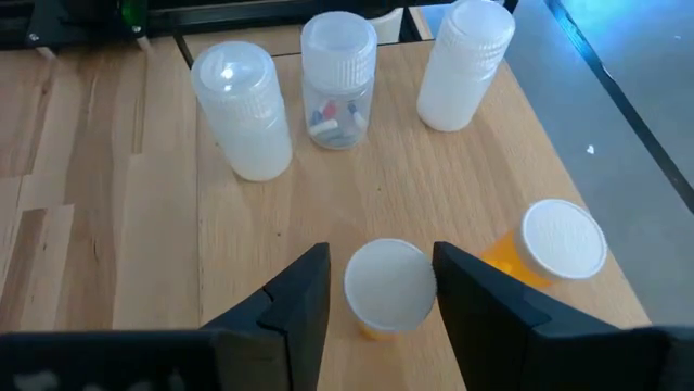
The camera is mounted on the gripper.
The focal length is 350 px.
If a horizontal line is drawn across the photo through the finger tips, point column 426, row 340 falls below it.
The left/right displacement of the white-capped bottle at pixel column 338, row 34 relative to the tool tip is 17 mm left.
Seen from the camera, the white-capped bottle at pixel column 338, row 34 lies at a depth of 144 mm.
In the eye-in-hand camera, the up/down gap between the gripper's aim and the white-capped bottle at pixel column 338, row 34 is 67 mm up.
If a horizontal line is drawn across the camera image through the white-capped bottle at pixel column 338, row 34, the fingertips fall below it.
